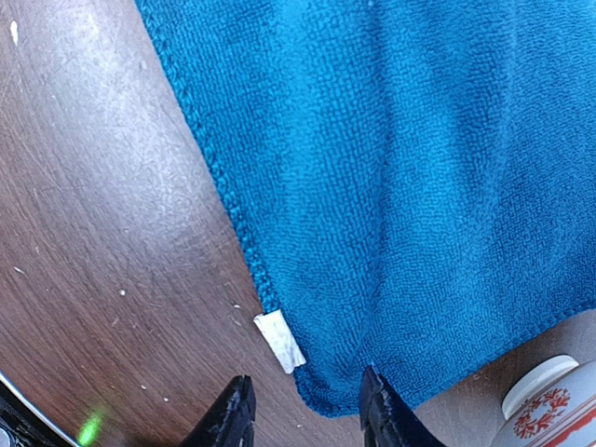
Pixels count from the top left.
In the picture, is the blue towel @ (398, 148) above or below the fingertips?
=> Above.
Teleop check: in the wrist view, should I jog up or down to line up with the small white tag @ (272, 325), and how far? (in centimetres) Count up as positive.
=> +1.9
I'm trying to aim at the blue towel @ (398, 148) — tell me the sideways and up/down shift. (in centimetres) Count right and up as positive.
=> +2.2, +7.3
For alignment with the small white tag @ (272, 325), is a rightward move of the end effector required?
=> No.
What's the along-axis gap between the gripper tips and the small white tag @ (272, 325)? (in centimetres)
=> 1.1
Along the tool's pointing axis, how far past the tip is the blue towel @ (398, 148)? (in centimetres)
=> 1.4
